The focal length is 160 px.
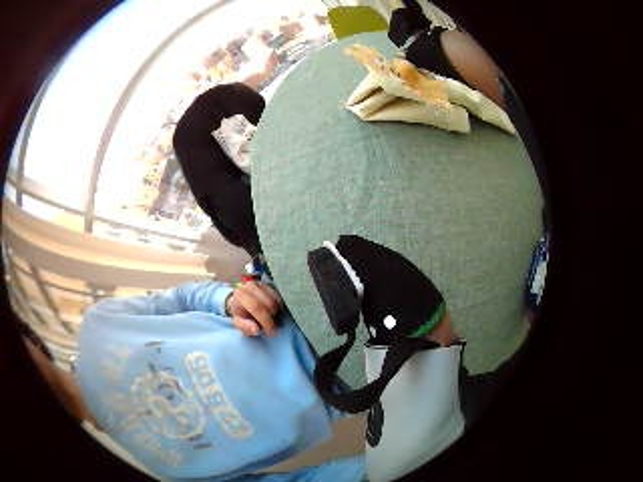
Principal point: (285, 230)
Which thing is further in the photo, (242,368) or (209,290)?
(209,290)

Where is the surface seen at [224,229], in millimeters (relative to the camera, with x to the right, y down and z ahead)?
(-239, -2, 586)

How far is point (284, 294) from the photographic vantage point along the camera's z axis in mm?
182

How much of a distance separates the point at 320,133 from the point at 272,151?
0.089 metres

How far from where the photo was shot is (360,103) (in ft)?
0.531

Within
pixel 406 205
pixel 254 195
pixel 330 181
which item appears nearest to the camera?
pixel 406 205

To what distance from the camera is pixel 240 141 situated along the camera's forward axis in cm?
51.0

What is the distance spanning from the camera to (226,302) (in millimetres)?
296

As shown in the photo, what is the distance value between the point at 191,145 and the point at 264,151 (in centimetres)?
39.8

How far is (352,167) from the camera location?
6.66 inches

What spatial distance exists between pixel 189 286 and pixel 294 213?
38.4 centimetres

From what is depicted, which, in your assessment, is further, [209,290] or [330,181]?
[209,290]

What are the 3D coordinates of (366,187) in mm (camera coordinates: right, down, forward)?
(90, -47, 156)

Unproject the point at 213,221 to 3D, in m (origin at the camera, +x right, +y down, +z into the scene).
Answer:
(-0.270, -0.033, 0.559)

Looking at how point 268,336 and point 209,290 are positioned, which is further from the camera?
point 209,290

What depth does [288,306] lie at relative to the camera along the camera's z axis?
176 millimetres

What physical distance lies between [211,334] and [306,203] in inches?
10.49

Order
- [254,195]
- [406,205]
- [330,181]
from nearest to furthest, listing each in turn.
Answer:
1. [406,205]
2. [330,181]
3. [254,195]

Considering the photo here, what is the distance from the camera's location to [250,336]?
0.730ft

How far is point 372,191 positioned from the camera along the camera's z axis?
0.497ft

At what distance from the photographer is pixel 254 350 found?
0.654 ft

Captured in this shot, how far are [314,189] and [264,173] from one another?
102 mm

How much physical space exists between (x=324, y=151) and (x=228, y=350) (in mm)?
325
